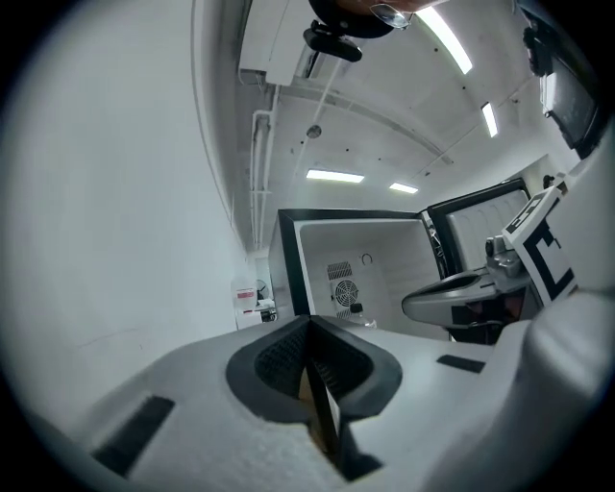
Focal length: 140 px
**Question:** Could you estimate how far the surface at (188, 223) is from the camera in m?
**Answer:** 0.64

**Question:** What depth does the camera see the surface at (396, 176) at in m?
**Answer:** 3.87

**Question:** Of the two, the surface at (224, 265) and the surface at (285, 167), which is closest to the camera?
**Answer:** surface at (224, 265)

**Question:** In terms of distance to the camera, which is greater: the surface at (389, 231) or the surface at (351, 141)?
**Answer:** surface at (351, 141)

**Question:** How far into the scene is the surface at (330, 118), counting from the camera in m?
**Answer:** 2.05

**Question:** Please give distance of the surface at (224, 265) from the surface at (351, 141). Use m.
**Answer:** 3.24

